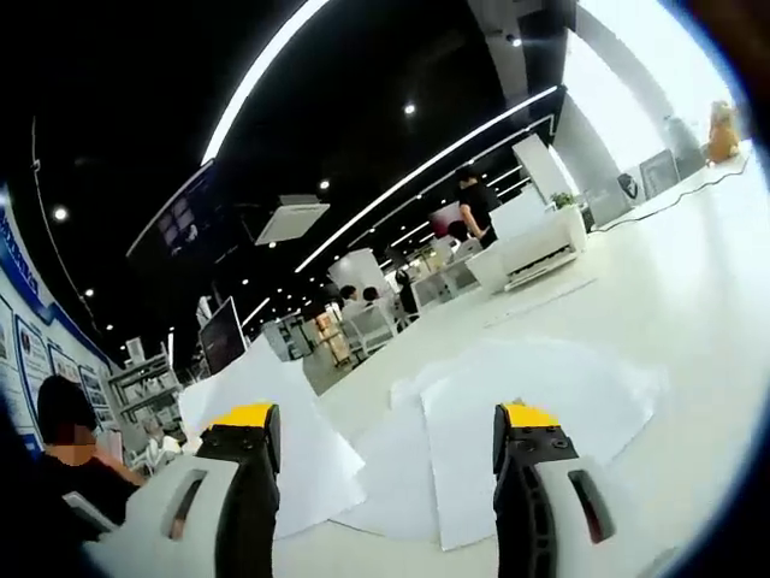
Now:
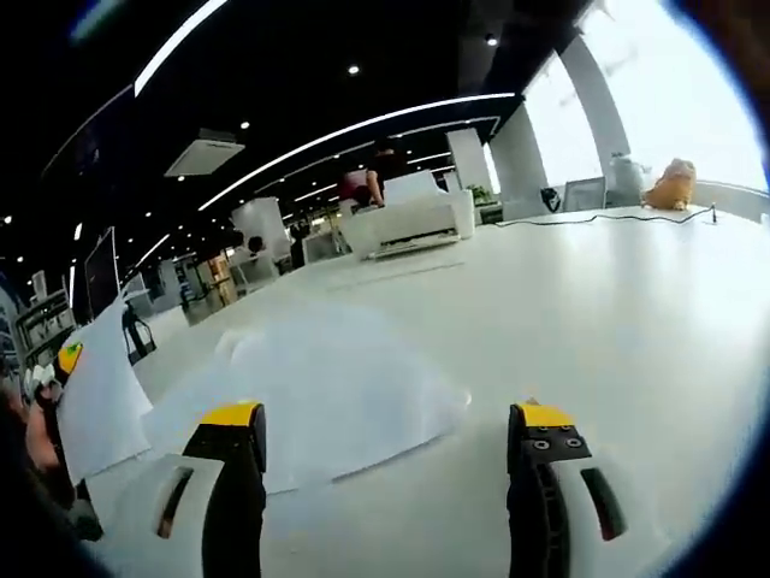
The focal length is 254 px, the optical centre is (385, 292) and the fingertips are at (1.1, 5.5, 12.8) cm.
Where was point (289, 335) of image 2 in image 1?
[478, 376]
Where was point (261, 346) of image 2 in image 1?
[451, 391]
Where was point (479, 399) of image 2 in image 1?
[671, 379]
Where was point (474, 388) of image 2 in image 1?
[671, 370]
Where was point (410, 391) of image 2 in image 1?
[625, 391]
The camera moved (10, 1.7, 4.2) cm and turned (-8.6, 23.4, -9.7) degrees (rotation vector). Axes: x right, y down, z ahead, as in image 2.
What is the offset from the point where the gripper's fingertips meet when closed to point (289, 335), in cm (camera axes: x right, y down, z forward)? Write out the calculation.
Match in image 1: (478, 376)
Lens distortion: too large to triangulate
Depth ≈ 32.5 cm
Right of the camera ≈ -13.1 cm
Down from the camera ≈ 5.8 cm
From the fingertips = (right, down, depth) − fingertips = (-13.1, 5.8, 32.5) − (1.1, 5.5, 12.8) = (-14.2, 0.3, 19.7) cm
If I closed now, would that point be between the fingertips? no
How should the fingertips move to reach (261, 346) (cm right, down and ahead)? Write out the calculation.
Match in image 1: (451, 391)
Lens distortion: too large to triangulate
Depth ≈ 31.0 cm
Right of the camera ≈ -16.8 cm
Down from the camera ≈ 7.3 cm
From the fingertips = (right, down, depth) − fingertips = (-16.8, 7.3, 31.0) − (1.1, 5.5, 12.8) = (-17.9, 1.8, 18.2) cm
If I closed now, would that point be between the fingertips? no
